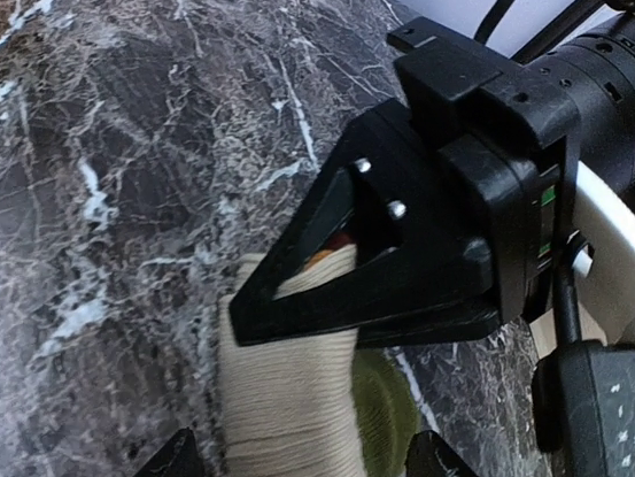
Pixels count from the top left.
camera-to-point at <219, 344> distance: 11.9 cm
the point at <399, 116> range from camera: 10.9 cm
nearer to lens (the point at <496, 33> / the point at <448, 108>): the point at <448, 108>
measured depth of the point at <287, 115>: 21.0 cm
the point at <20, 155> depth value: 11.8 cm
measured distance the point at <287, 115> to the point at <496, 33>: 58.8 cm
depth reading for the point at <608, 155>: 9.1 cm
